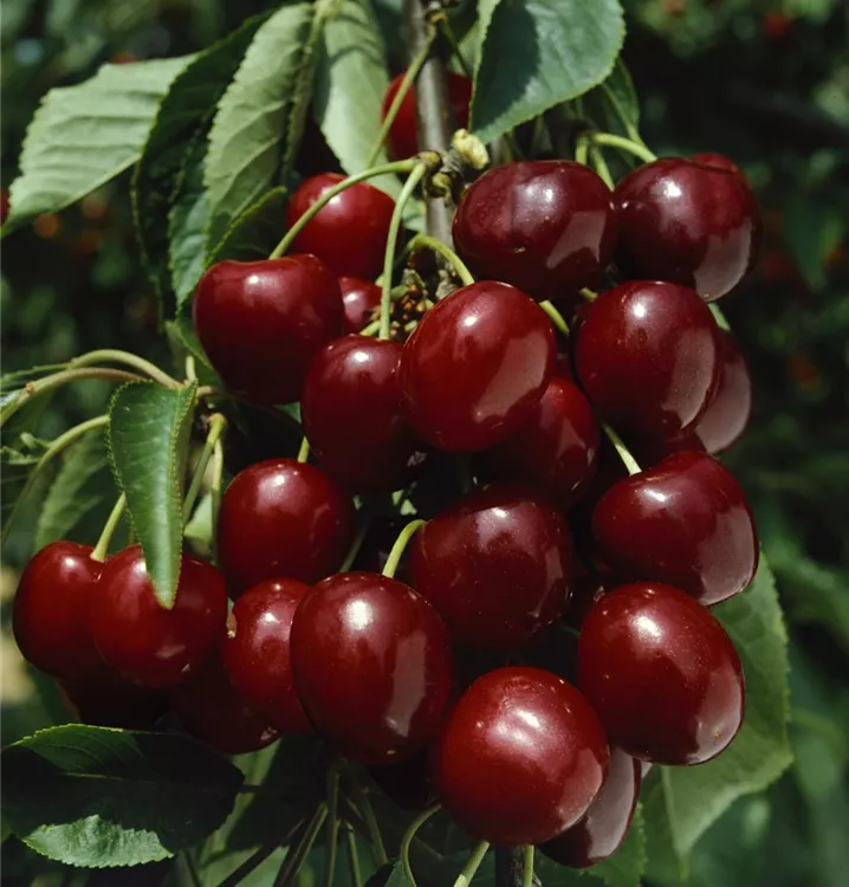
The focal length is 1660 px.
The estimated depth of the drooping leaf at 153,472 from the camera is 228 millimetres.
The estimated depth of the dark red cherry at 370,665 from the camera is 214 millimetres.
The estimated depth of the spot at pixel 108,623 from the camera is 232 millimetres.
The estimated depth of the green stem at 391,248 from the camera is 248 millimetres.
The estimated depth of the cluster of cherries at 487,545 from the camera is 223 millimetres.
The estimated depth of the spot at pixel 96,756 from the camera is 236 millimetres.
